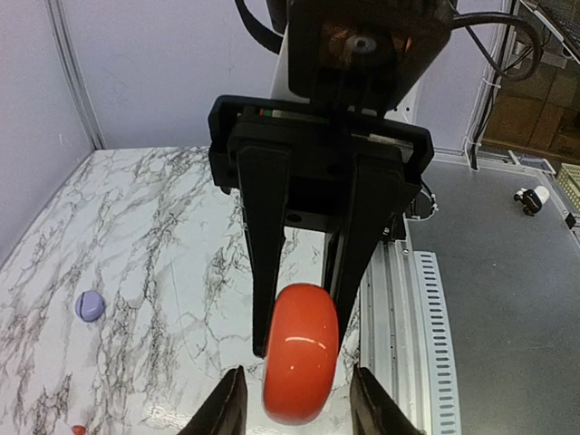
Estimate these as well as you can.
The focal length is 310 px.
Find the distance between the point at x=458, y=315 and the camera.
The depth at the point at x=458, y=315 is 381 millimeters.
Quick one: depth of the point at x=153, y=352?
The distance between the lens and the point at x=153, y=352 is 349 millimeters.
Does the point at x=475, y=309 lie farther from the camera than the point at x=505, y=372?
yes
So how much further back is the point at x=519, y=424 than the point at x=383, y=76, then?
The difference in camera distance, the point at x=519, y=424 minus the point at x=383, y=76, is 187 millimeters.
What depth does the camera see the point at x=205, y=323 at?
The point at x=205, y=323 appears at a camera distance of 381 millimeters.
